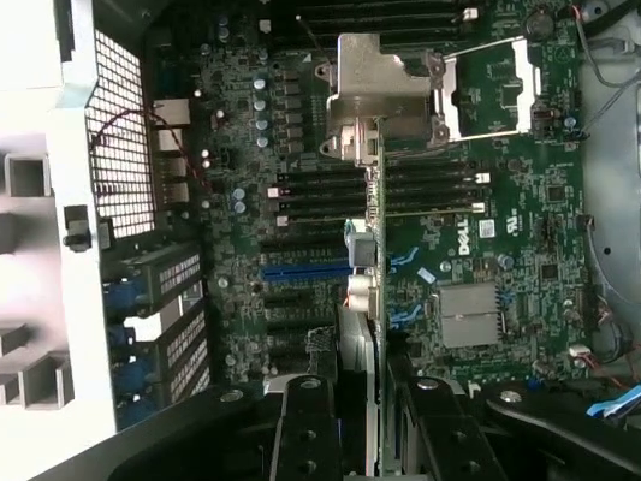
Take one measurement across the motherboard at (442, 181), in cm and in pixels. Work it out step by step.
Actual span ~ 28.9 cm
Opposite edges: (189, 195), (581, 174)
Apparent span = sqrt((581 - 189)**2 + (195 - 174)**2) = 393 px
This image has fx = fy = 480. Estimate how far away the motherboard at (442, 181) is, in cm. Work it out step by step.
Distance = focal length * actual span / apparent span = 480 * 28.9 / 393 = 35.3 cm
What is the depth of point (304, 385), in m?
0.108
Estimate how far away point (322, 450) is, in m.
0.079
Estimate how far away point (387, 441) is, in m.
0.125
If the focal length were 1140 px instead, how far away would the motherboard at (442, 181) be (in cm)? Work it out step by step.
Distance = focal length * actual span / apparent span = 1140 * 28.9 / 393 = 83.8 cm
